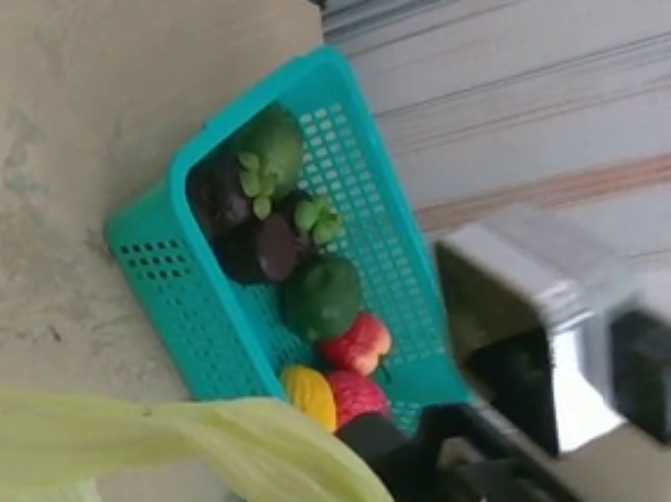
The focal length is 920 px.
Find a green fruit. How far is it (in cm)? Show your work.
Location: (320, 294)
Edges: (292, 329), (353, 268)
Size in the image = sqrt((353 - 292)^2 + (329 - 268)^2) = 86 px
True size ≈ 7.3 cm
Depth = focal length * true size / size in the image = 920 * 7.3 / 86 = 78.1 cm
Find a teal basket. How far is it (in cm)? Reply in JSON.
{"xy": [221, 329], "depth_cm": 59.0}
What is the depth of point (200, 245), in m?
0.556
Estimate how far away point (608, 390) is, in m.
0.180
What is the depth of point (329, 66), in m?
0.726
